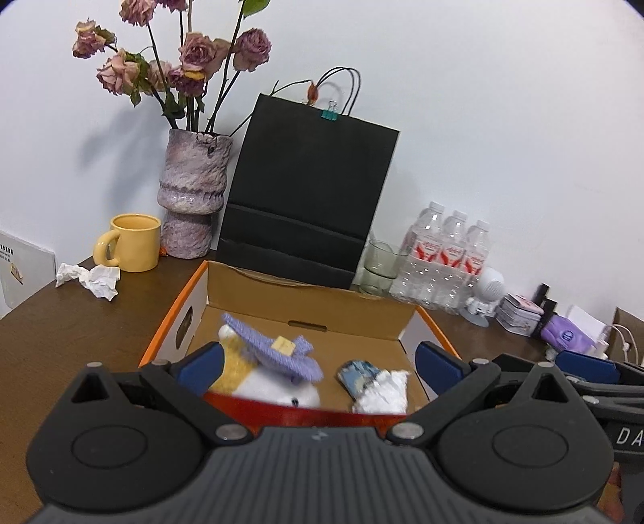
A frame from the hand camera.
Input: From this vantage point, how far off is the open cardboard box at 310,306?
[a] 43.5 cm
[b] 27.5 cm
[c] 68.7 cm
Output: a
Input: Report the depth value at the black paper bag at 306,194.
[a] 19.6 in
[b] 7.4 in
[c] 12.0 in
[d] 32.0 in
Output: a
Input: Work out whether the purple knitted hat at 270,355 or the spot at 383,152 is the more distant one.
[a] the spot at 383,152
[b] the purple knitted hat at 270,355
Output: a
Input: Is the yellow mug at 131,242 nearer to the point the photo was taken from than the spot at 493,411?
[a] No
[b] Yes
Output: a
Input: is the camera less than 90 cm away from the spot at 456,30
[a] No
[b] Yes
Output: b
